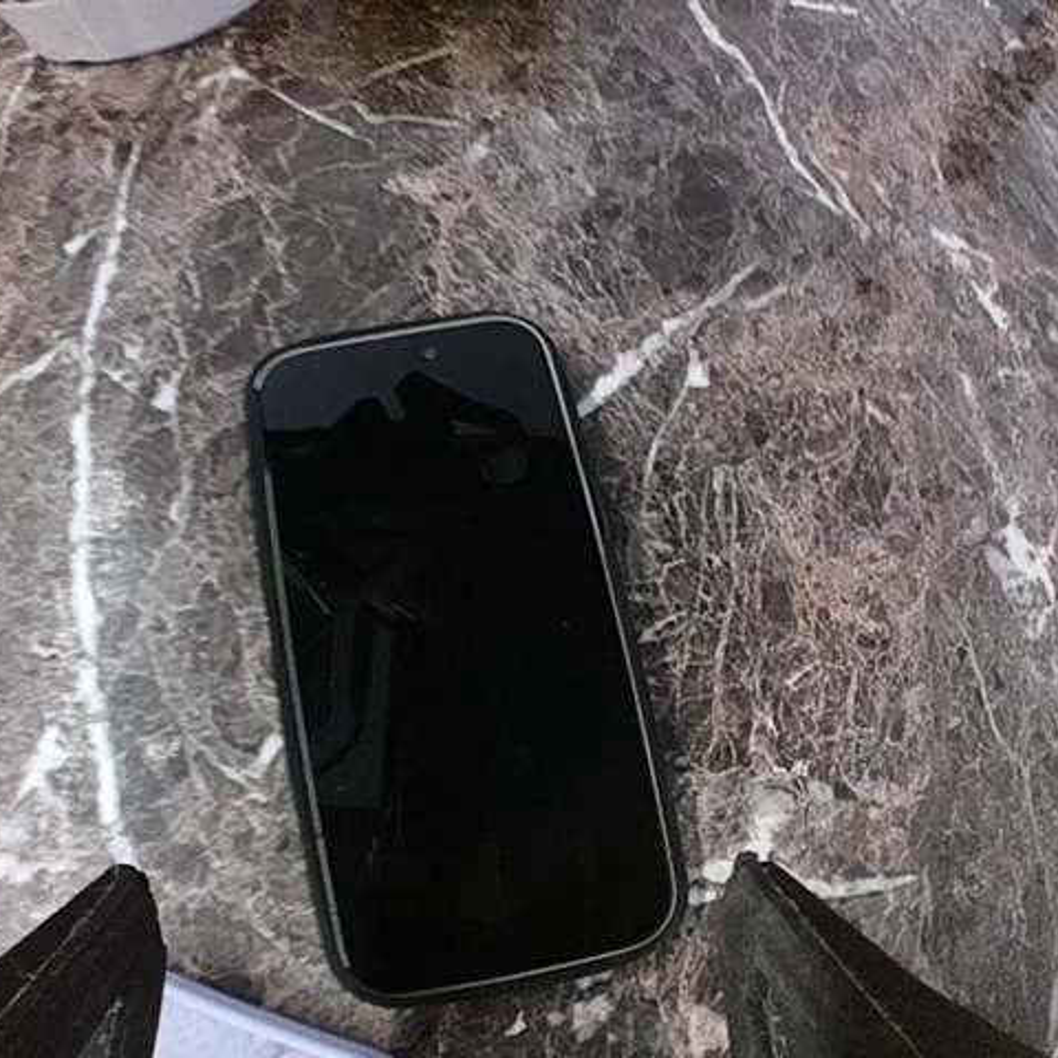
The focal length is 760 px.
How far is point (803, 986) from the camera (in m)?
0.074
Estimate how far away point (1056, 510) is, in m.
0.177
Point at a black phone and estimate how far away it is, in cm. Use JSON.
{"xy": [483, 799], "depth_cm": 14.5}
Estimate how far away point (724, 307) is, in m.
0.197
